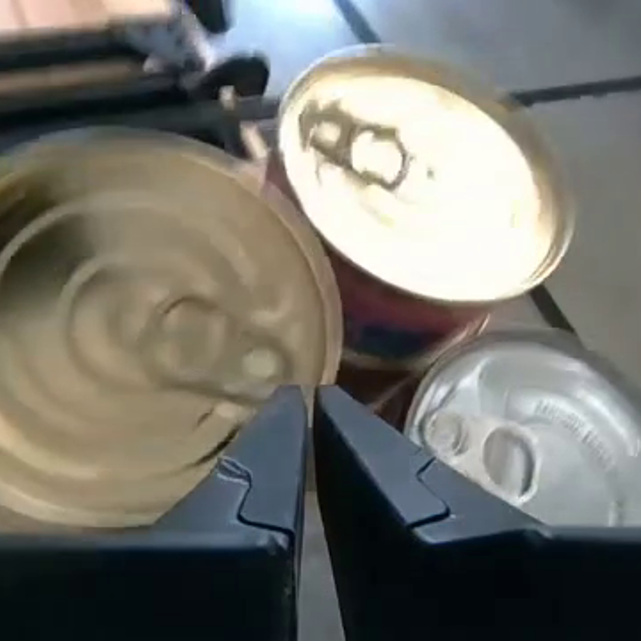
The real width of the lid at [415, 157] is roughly 9 cm.
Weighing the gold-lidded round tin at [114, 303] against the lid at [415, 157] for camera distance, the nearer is the gold-lidded round tin.
